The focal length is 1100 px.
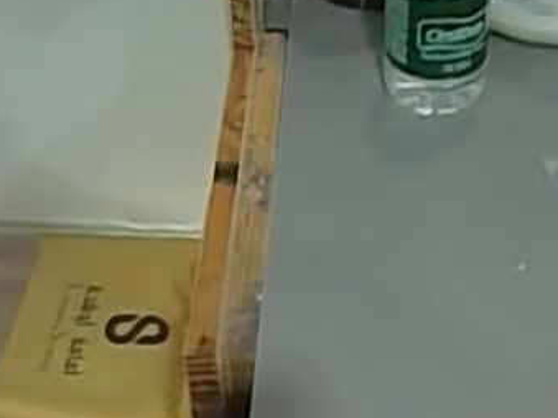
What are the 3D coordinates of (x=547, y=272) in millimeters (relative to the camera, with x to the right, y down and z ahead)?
(130, 30, 532)

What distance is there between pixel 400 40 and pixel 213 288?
0.180m

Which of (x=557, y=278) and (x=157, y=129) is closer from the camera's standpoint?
(x=557, y=278)

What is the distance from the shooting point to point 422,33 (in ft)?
1.965

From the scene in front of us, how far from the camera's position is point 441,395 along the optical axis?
19.01 inches

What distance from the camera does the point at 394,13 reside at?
608mm

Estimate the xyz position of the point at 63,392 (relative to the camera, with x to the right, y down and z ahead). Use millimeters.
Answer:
(-140, 118, 727)

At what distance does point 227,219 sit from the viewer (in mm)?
576

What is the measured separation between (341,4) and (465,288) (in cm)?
29.6

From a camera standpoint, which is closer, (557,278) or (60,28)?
(557,278)

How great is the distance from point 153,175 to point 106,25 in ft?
0.448

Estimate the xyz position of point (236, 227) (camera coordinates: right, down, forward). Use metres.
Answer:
(-0.022, 0.010, 0.573)

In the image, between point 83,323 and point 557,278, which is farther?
point 83,323

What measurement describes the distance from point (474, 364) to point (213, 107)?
0.332 meters

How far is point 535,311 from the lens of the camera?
51.5cm

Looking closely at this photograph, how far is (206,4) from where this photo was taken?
0.680 m

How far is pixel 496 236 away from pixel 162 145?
12.75 inches

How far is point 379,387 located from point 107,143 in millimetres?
397

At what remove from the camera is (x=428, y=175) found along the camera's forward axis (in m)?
0.612

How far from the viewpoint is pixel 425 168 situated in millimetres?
619

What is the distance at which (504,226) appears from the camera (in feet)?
1.840
